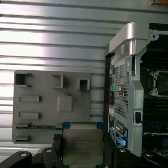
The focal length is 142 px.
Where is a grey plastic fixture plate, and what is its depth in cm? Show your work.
Location: (32, 118)
Edge pixels: (13, 106), (89, 109)
Span in the image = √((89 − 13)² + (109 − 106)²) = 76 px
Real span ≈ 21.6 cm
Depth = focal length × real span ÷ span in the image = 142 × 21.6 ÷ 76 = 40.4 cm
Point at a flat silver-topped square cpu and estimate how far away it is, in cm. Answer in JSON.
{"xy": [82, 145], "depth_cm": 14.7}
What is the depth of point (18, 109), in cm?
39.6
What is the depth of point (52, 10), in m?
0.411
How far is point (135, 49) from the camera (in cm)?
24.9
